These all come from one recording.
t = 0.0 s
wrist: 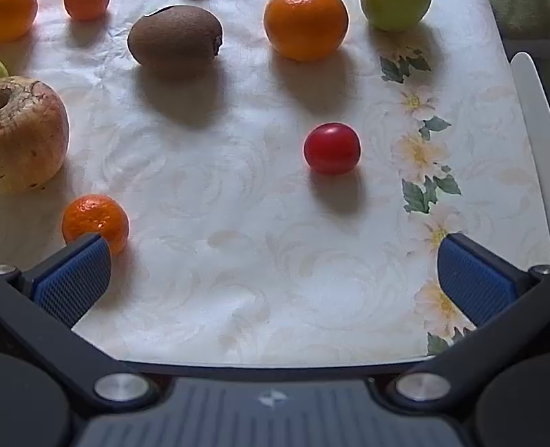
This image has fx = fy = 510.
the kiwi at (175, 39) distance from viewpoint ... 29.6 centimetres
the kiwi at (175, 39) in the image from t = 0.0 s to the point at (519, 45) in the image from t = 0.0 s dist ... 45.7 centimetres
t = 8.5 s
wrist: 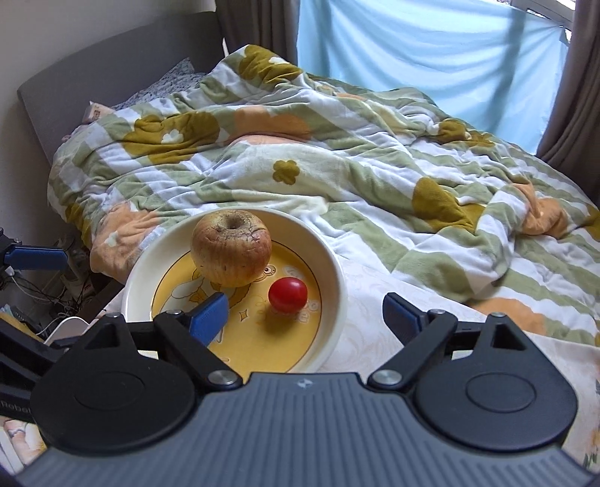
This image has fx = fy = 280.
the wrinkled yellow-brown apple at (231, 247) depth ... 20.8 centimetres
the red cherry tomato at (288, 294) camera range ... 22.1 centimetres
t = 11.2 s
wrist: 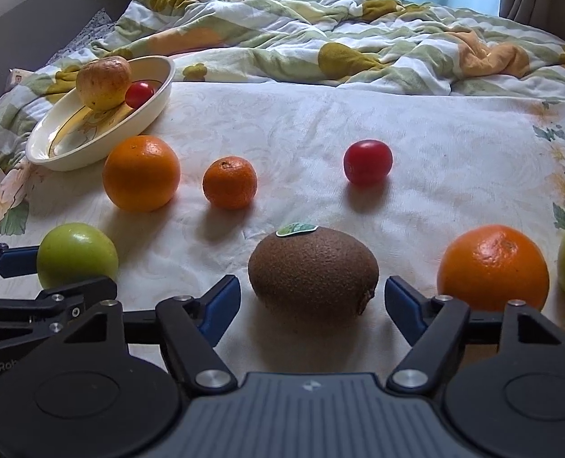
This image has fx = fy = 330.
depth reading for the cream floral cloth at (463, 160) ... 21.0 centimetres
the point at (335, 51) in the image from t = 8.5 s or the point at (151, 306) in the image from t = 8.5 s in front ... the point at (151, 306) in the image from t = 8.5 s
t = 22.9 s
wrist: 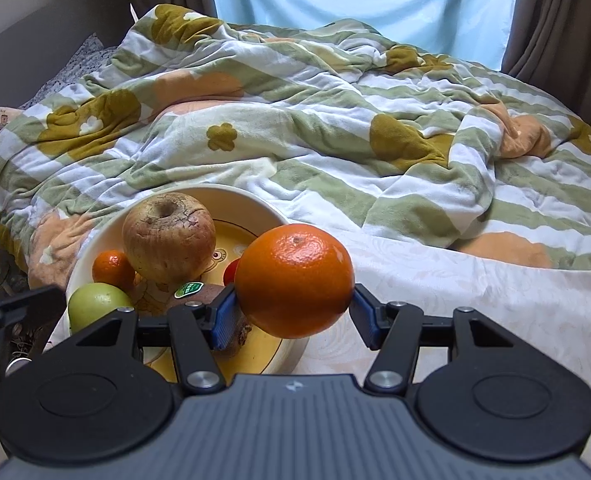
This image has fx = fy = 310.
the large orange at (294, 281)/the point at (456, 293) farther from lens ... the point at (456, 293)
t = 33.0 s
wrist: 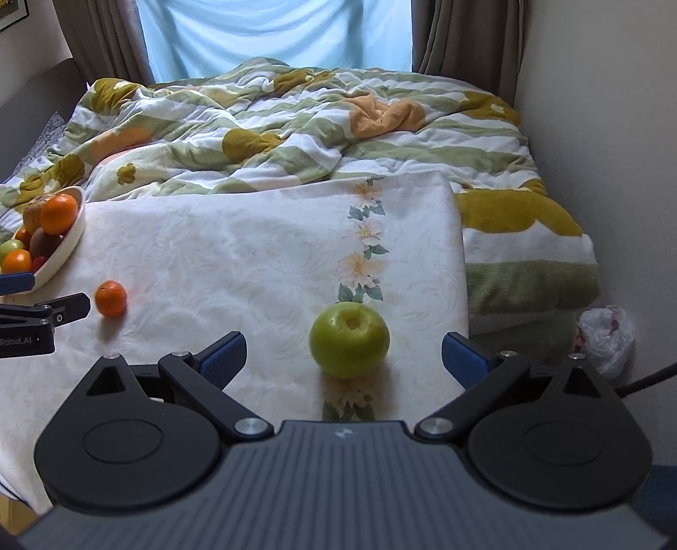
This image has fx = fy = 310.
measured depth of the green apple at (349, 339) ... 18.3 centimetres
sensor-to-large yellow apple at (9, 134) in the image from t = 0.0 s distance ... 24.1 centimetres
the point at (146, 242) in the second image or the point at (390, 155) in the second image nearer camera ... the point at (146, 242) in the second image
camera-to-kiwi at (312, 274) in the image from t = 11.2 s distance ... 12.1 centimetres
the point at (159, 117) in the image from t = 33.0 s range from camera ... 77.2 centimetres
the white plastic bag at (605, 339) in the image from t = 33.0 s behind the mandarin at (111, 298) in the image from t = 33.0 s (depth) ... 20.9 centimetres
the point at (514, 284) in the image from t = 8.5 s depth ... 44.7 centimetres
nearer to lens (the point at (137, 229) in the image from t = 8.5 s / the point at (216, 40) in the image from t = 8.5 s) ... the point at (137, 229) in the image from t = 8.5 s
